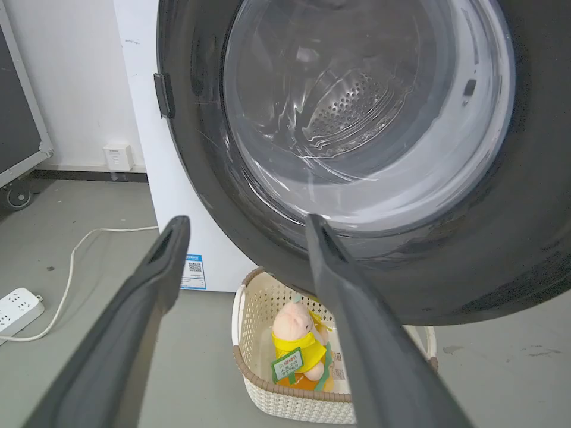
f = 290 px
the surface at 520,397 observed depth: 55.3 centimetres
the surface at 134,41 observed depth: 36.8 centimetres
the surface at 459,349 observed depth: 63.0 centimetres
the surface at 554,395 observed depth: 56.0 centimetres
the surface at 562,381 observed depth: 58.2 centimetres
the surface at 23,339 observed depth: 55.4 centimetres
